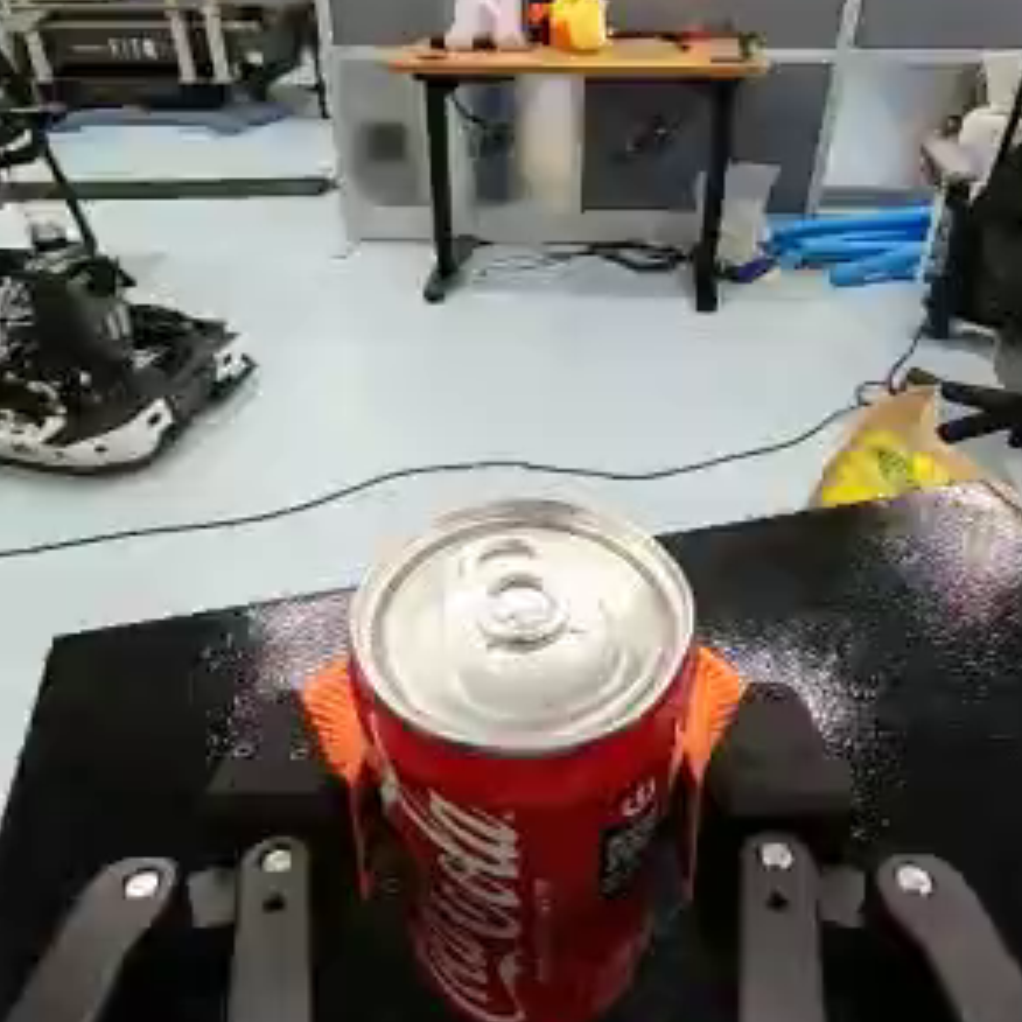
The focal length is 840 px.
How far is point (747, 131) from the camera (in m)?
2.817
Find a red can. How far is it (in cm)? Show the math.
Position in the image: (523, 656)
Edges: (379, 766), (673, 766)
Apparent span = 673 - 379 = 294 px
Actual span ≈ 4.9 cm
Depth = focal length × actual span / apparent span = 840 × 4.9 / 294 = 14.0 cm
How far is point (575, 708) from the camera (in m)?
0.127
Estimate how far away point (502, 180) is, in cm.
295.6
